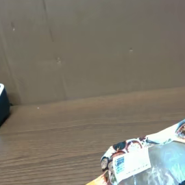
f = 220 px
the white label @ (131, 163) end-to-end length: 4.7 cm.
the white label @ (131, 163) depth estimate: 26.4 cm.
